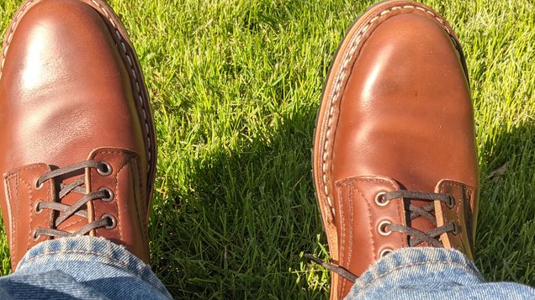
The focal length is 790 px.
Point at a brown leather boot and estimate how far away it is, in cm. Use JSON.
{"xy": [391, 149], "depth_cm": 57.4}
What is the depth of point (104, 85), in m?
0.59
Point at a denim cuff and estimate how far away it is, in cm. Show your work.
Pixel: (86, 255)
Endpoints: (27, 252), (148, 265)
Span in the image = √((148 − 27)² + (265 − 252)²) = 122 px
Actual span ≈ 7.1 cm
Depth = focal length × actual span ÷ span in the image = 790 × 7.1 ÷ 122 = 46.0 cm
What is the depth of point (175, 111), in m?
0.63
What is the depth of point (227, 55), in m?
0.66
